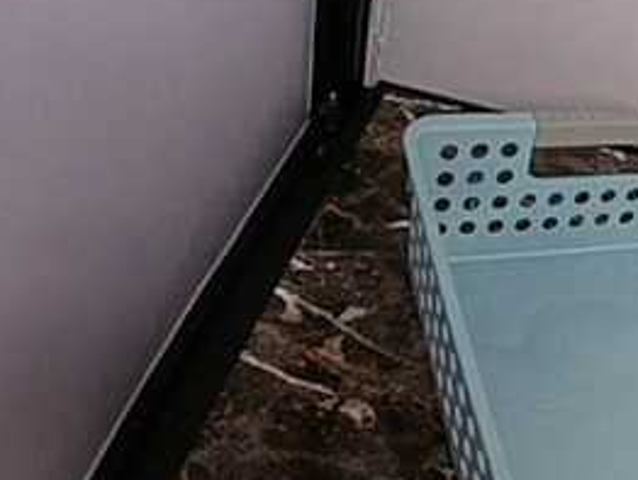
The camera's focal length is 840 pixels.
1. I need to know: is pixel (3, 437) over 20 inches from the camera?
No.
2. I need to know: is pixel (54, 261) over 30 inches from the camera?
No.
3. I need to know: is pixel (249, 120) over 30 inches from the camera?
No.
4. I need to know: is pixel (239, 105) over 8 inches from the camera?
Yes.
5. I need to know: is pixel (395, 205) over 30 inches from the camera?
No.
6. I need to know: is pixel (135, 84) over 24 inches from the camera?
No.
